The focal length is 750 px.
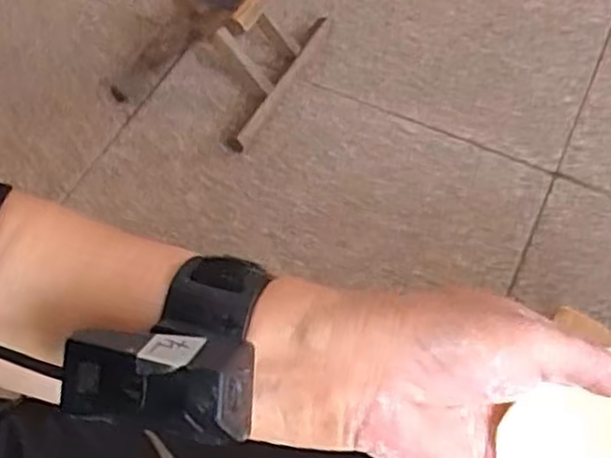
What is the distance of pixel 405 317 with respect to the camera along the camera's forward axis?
0.918ft

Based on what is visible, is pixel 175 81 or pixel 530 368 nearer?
pixel 530 368

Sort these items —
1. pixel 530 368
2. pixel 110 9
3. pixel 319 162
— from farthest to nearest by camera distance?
pixel 110 9, pixel 319 162, pixel 530 368

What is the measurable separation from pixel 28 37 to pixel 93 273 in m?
1.178

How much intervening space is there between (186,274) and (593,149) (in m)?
1.015

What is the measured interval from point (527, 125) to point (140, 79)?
0.608 metres

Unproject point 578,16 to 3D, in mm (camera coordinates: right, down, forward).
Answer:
(457, -361, 1328)

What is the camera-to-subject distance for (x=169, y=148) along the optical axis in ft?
3.771

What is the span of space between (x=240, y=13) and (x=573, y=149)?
1.829ft

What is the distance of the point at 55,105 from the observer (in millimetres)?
1231

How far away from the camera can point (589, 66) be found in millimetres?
1279

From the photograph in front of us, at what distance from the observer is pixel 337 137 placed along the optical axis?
45.79 inches

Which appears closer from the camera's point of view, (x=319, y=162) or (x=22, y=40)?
(x=319, y=162)

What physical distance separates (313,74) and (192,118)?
0.702 ft

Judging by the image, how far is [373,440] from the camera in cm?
28.3

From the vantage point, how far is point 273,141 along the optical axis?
1.148 meters

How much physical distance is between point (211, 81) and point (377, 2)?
36.5 centimetres

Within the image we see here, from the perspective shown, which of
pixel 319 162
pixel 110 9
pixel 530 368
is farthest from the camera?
pixel 110 9

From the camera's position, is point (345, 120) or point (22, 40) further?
point (22, 40)

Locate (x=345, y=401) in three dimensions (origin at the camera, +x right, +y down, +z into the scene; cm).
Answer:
(1.4, 6.2, 27.8)

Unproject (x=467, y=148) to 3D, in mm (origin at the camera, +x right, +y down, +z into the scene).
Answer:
(242, -123, 1180)

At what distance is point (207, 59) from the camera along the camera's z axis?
1186 mm

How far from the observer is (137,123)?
1.159 meters
